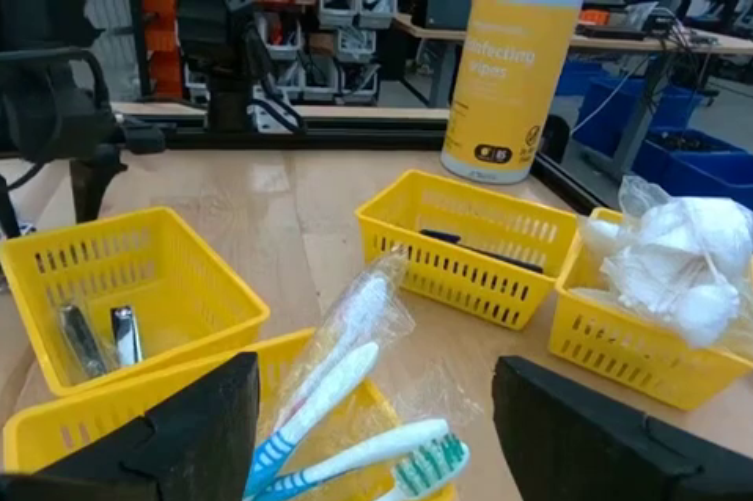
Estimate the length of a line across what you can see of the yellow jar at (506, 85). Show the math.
True span: about 10.2 cm
Endpoints: (458, 75), (552, 96)
Apparent span = sqrt((552 - 458)^2 + (96 - 75)^2) = 96 px
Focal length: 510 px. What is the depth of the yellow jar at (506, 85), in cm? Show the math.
Depth = focal length * true span / apparent span = 510 * 10.2 / 96 = 54.2 cm
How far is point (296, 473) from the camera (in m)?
0.212
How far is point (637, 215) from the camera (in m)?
0.308
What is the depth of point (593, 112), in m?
3.037
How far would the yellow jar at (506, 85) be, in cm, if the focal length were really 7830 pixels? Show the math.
Depth = focal length * true span / apparent span = 7830 * 10.2 / 96 = 831.9 cm
